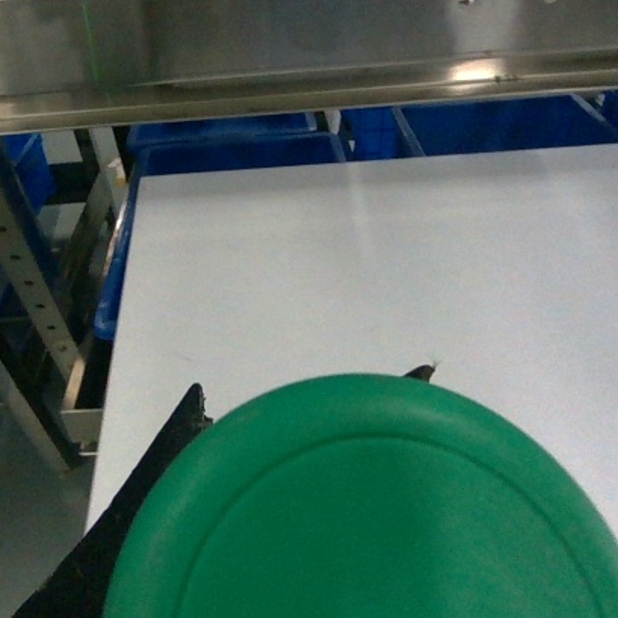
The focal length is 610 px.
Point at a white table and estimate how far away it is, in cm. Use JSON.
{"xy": [429, 256], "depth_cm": 47.8}
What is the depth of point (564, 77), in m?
0.462
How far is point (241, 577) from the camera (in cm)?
7.0
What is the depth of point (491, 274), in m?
0.461
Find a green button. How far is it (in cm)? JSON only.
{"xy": [370, 520], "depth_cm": 7.3}
